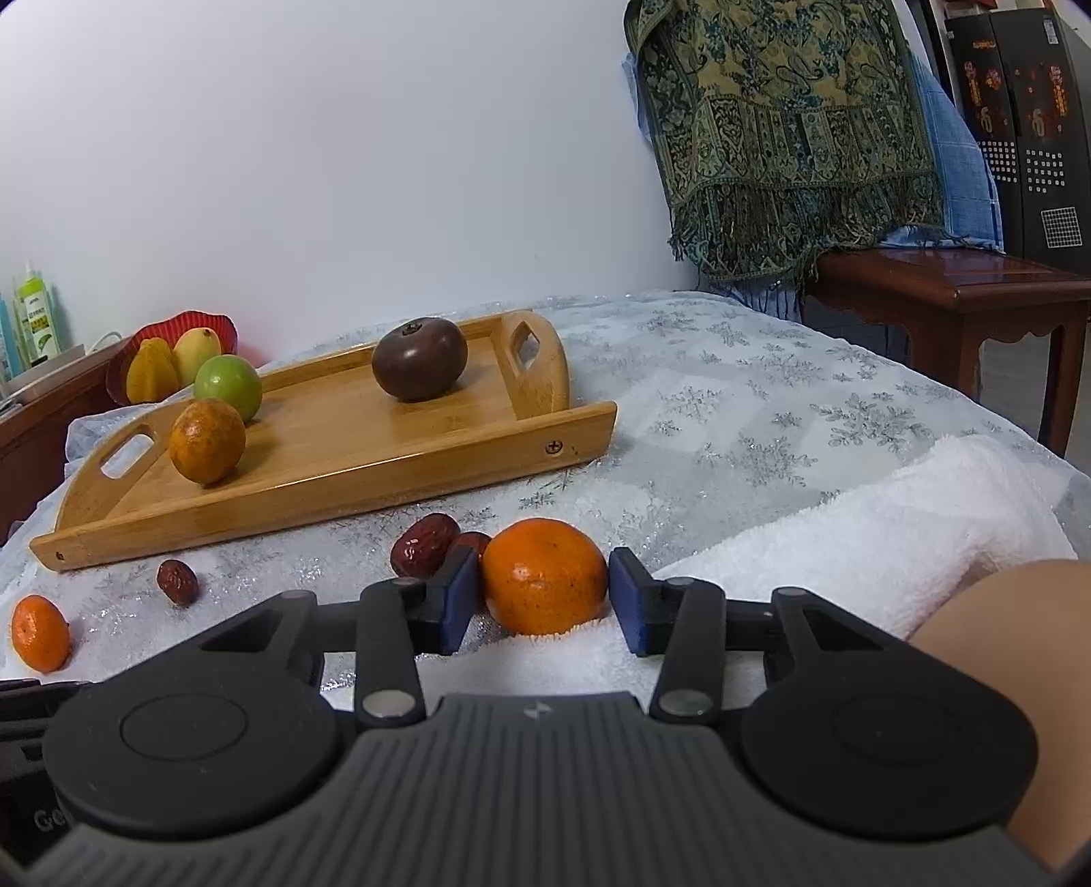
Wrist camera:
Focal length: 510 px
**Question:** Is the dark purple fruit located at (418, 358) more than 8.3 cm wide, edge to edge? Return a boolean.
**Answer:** False

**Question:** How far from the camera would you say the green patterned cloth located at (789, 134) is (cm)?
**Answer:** It's roughly 63.5 cm from the lens.

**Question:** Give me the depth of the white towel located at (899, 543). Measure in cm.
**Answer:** 11.9 cm from the camera.

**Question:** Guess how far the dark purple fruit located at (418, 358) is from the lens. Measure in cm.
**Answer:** 31.8 cm, roughly.

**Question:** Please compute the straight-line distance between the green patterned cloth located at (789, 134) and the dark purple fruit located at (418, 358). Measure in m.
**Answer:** About 0.717 m, straight-line.

